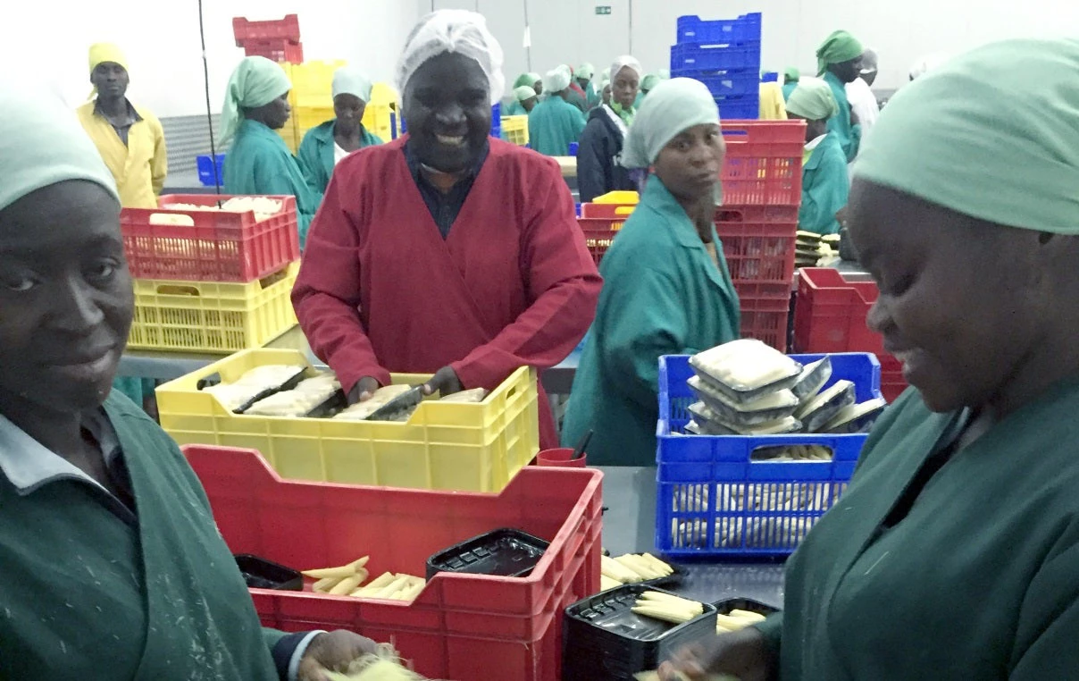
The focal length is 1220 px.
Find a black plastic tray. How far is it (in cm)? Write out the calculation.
Pixel: (491, 555)
Opposite edges: (427, 562), (549, 545)
Size in pixels = sqrt((549 - 427)^2 + (562 - 545)^2) = 123 px
Physical size ≈ 16.8 cm
Depth = focal length * physical size / size in pixels = 1220 * 16.8 / 123 = 166.6 cm
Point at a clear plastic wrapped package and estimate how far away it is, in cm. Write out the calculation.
Pixel: (746, 369)
Opposite edges: (690, 365), (800, 373)
Size in pixels = sqrt((800 - 690)^2 + (373 - 365)^2) = 110 px
Physical size ≈ 17.6 cm
Depth = focal length * physical size / size in pixels = 1220 * 17.6 / 110 = 195.2 cm
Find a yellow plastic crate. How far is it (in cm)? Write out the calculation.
Pixel: (367, 443)
Opposite edges: (160, 415), (539, 447)
Size in pixels = sqrt((539 - 160)^2 + (447 - 415)^2) = 380 px
Physical size ≈ 58.8 cm
Depth = focal length * physical size / size in pixels = 1220 * 58.8 / 380 = 188.8 cm
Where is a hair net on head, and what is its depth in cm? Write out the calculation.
Pixel: (453, 41)
Opposite edges: (405, 41), (530, 83)
Size in pixels = sqrt((530 - 405)^2 + (83 - 41)^2) = 132 px
Physical size ≈ 23.5 cm
Depth = focal length * physical size / size in pixels = 1220 * 23.5 / 132 = 217.2 cm
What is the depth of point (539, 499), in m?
1.756
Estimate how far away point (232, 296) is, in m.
2.948
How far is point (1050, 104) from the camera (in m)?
1.129
